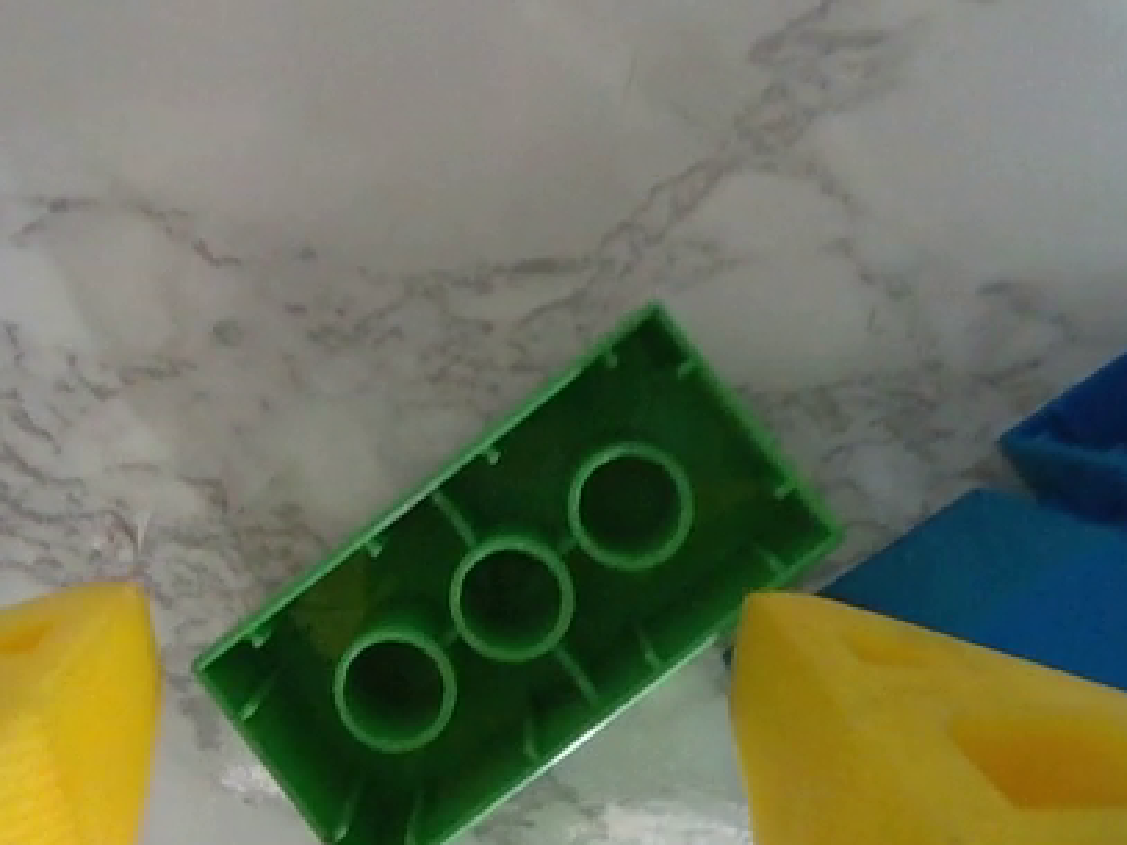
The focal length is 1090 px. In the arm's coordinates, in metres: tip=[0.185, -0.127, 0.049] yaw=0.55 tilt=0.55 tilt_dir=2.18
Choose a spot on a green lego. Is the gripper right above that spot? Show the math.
Green lego: pixel (519, 602)
Spot straight below the gripper: (453, 585)
Gap right in the picture ≈ 0.006 m
Gap up in the picture ≈ -0.003 m
Picture right, in the arm's axes = (cos(yaw), sin(yaw)) = (cos(0.55), sin(0.55)) = (0.853, 0.523)
Picture up, in the arm's axes = (-sin(yaw), cos(yaw)) = (-0.523, 0.853)
Move = gap right × picture right + gap up × picture up = 0.006 × (0.853, 0.523) + (-0.003) × (-0.523, 0.853) = (0.007, 0.001) m
Target = tip + move = (0.185, -0.127) + (0.007, 0.001) = (0.192, -0.126) m
Distance to move = √(0.007² + 0.001²) = 0.007 m
Lined up (within 0.02 m)? 0.007 < 0.02, so yes
